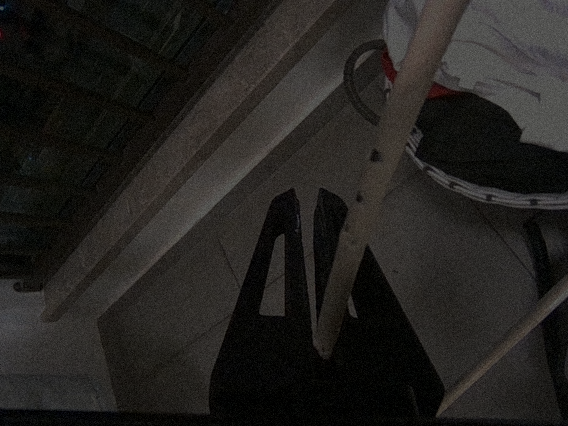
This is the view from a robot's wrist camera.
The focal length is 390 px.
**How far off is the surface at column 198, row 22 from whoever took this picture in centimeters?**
71.1 centimeters

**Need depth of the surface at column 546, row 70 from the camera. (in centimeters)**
39.7 centimeters

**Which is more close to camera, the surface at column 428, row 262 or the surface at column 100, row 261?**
The surface at column 428, row 262

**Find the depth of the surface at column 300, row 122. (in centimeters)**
92.1 centimeters

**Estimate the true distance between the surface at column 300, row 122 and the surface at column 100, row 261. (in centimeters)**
63.3 centimeters

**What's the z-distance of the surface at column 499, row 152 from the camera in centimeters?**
44.8 centimeters

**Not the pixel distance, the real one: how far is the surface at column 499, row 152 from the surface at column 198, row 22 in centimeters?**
56.4 centimeters

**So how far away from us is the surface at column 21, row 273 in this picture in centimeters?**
107.8 centimeters

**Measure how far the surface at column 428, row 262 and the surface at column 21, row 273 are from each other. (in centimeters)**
109.8 centimeters

